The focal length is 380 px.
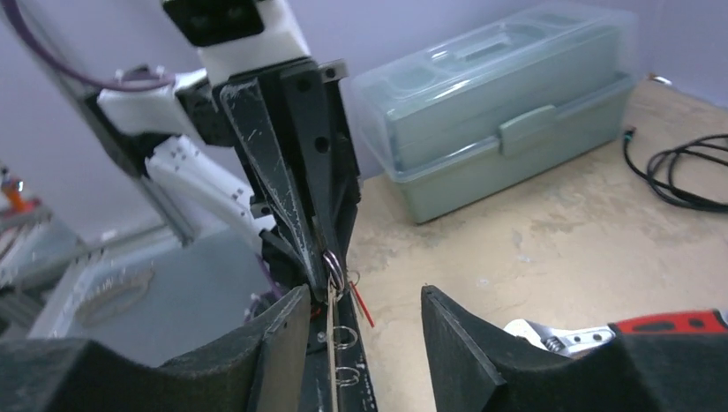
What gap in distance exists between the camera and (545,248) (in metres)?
0.533

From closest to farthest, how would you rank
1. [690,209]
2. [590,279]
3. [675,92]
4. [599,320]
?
[599,320], [590,279], [690,209], [675,92]

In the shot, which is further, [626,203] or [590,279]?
[626,203]

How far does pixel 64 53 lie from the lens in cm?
59.7

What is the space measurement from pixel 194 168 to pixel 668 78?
919mm

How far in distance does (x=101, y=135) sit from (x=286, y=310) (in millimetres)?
500

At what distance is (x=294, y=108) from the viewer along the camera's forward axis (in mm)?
206

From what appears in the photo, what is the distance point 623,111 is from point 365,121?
1.405 ft

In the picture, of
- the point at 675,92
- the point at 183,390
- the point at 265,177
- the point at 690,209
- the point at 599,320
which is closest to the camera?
the point at 183,390

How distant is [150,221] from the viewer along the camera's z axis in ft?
3.067

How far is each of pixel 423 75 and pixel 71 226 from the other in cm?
93.5

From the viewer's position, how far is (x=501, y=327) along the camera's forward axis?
0.465m

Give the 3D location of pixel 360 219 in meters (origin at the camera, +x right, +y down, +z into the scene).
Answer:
(-0.006, 0.024, 0.701)

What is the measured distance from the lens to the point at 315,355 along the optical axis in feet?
1.664

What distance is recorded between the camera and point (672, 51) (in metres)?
0.746

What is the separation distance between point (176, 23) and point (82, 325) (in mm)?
713

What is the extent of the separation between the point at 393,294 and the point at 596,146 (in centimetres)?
44.3

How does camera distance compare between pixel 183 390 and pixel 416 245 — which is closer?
pixel 183 390

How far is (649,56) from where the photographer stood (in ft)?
2.615

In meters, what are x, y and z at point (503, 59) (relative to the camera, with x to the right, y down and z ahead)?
(0.199, -0.209, 0.542)

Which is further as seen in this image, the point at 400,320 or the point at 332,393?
the point at 400,320

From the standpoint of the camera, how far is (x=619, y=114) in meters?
0.624

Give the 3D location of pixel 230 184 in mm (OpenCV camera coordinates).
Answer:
(-175, -28, 506)
